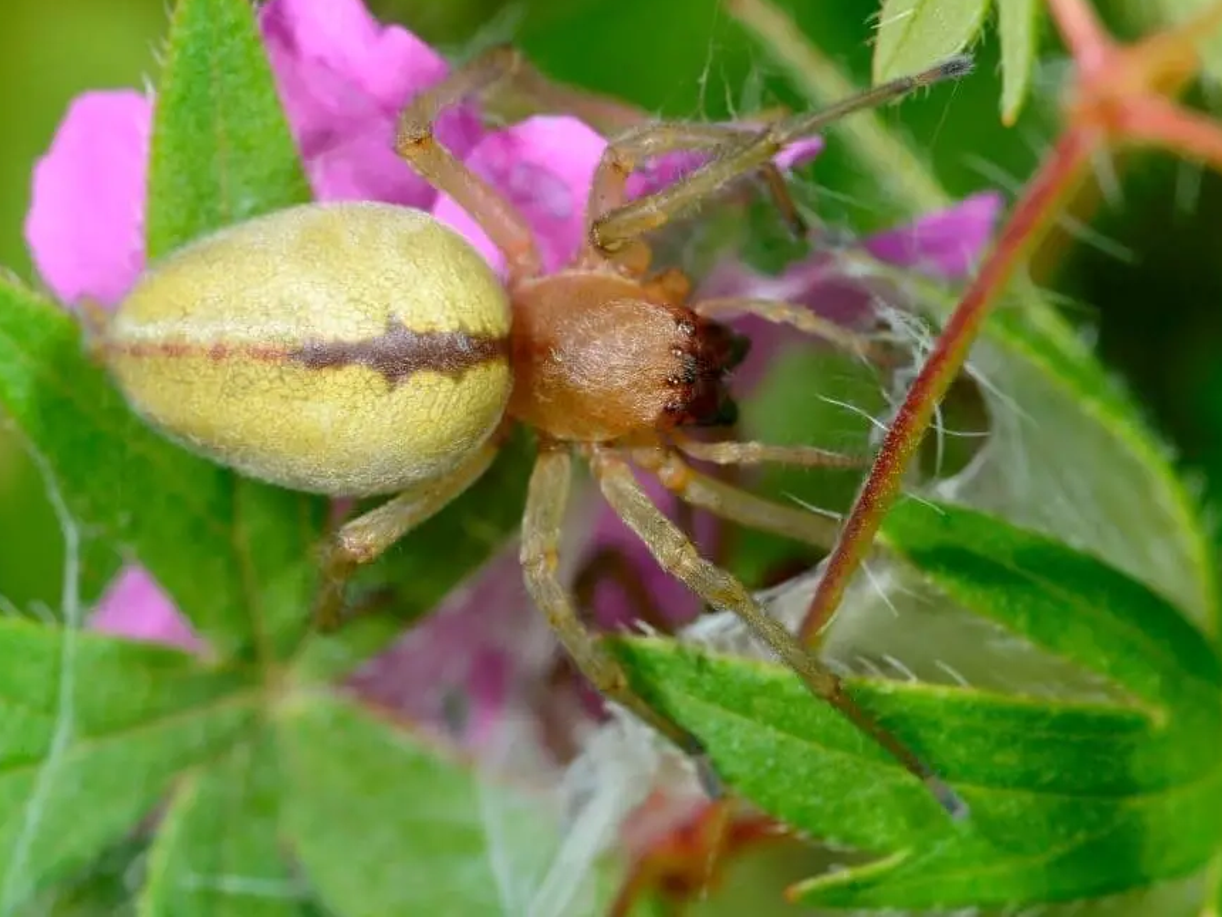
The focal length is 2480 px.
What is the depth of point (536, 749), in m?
0.054
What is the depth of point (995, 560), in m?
0.047
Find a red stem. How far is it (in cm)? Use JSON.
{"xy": [945, 368], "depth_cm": 4.2}
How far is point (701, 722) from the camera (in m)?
0.046
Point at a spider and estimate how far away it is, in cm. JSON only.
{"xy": [488, 360], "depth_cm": 5.1}
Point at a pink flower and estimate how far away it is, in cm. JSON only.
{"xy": [361, 167], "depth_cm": 5.3}
